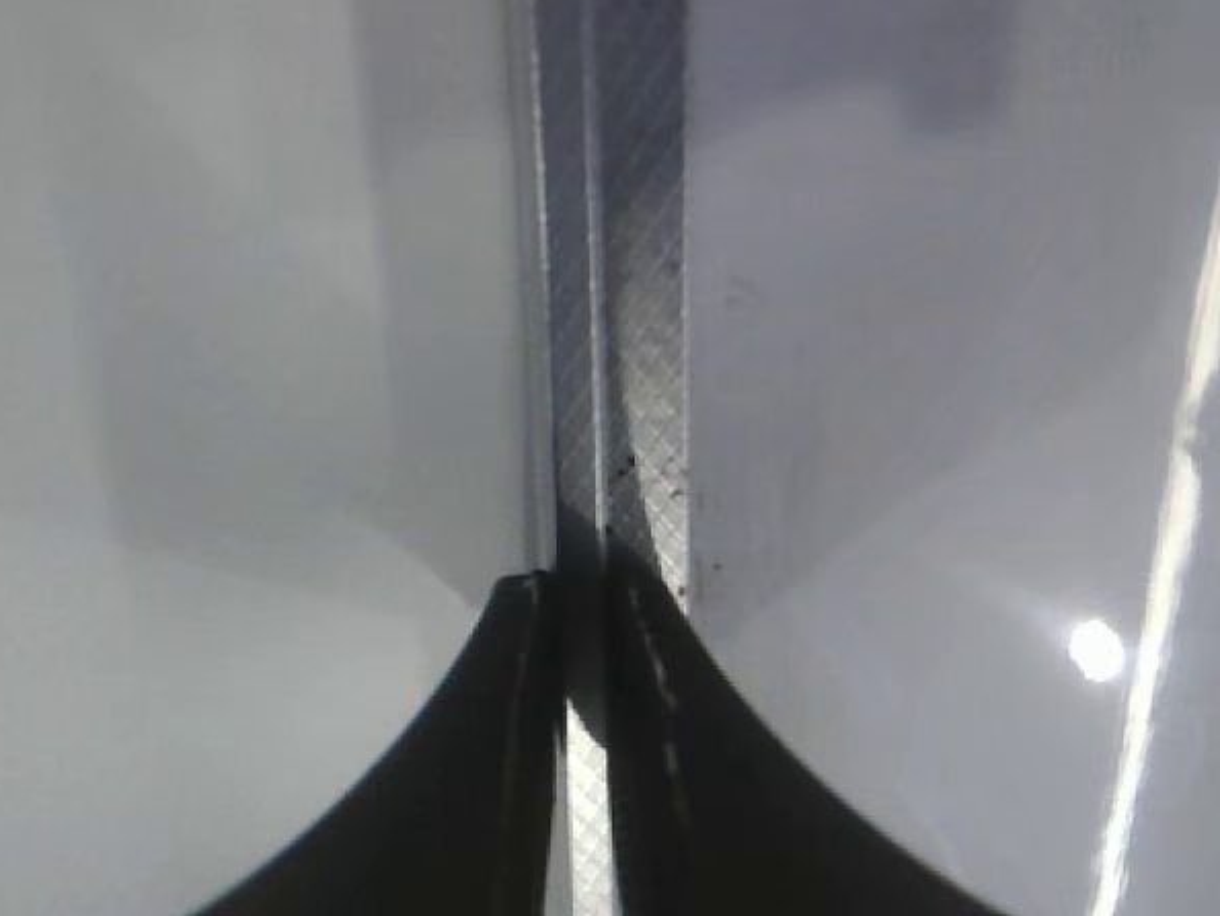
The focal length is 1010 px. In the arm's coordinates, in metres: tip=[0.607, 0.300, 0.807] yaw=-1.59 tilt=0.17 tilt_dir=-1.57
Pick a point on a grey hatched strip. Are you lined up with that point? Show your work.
Grey hatched strip: pixel (625, 239)
Where the gripper would land: (573, 629)
Gap right in the image ≈ 0.003 m
Gap up in the image ≈ 0.050 m
Image right, in the arm's axes = (cos(yaw), sin(yaw)) = (cos(-1.59), sin(-1.59)) = (-0.019, -1.000)
Image up, in the arm's axes = (-sin(yaw), cos(yaw)) = (1.000, -0.019)
Move = gap right · image right + gap up · image up = 0.003 · (-0.019, -1.000) + 0.050 · (1.000, -0.019) = (0.050, -0.004) m
New position = tip + move = (0.607, 0.300) + (0.050, -0.004) = (0.657, 0.296) m
Distance to move = √(0.050² + (-0.004)²) = 0.050 m
Lined up (within 0.02 m)? 0.050 ≥ 0.02, so no
